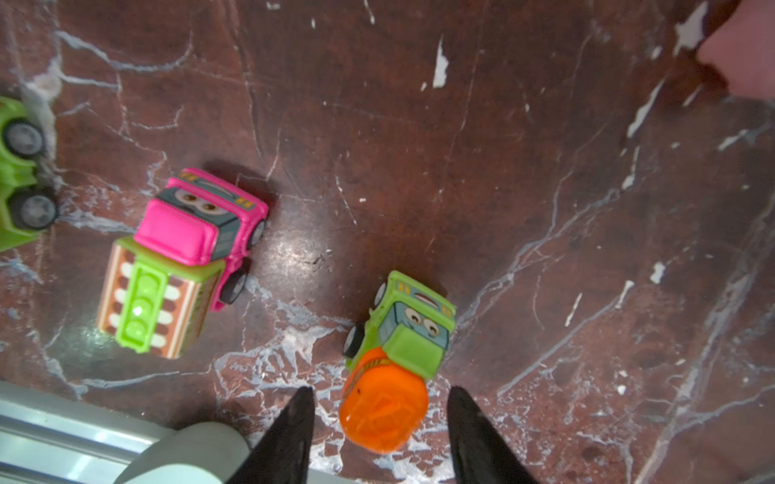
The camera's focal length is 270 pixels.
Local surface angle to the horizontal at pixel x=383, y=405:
7°
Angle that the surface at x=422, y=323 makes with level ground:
72°
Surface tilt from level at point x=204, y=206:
74°
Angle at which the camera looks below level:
74°
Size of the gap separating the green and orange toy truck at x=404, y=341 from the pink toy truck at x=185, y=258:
4 cm
